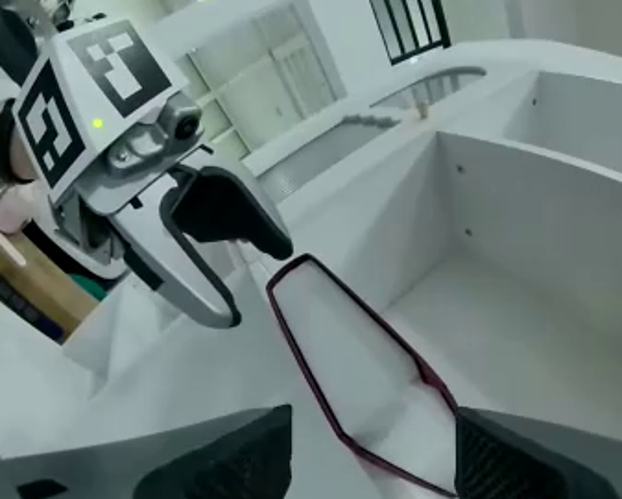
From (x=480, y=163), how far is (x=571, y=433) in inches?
14.95

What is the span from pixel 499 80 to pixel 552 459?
521 mm

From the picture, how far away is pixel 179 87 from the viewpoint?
0.510ft

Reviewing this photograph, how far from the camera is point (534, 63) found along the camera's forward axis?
14.38 inches

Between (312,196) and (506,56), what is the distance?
0.528 m

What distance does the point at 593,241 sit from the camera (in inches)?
8.77

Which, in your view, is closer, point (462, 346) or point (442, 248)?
point (462, 346)

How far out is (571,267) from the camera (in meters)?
0.274

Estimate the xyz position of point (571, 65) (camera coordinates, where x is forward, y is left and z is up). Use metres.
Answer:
(0.333, -0.457, 0.365)

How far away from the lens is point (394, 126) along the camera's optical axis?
395 millimetres

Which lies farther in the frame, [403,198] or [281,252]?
[403,198]

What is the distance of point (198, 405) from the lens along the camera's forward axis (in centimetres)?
43.0

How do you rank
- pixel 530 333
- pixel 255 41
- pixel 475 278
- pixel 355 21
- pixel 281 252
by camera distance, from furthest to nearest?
pixel 255 41, pixel 355 21, pixel 475 278, pixel 530 333, pixel 281 252

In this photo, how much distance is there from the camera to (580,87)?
0.341 m

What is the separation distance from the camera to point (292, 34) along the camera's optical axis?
2.779m

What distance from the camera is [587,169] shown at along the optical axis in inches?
7.63

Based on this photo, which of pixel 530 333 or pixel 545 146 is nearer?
pixel 530 333

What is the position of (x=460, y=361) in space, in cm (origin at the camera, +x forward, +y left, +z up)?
(34.6, -21.4, -16.3)

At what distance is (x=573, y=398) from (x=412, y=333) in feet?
0.847

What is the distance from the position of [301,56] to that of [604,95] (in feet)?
10.937

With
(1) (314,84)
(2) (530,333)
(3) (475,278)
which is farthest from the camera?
(1) (314,84)

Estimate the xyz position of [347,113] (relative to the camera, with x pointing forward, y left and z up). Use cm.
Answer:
(53.4, -6.6, 27.3)

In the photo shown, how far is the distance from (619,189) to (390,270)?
1.082ft
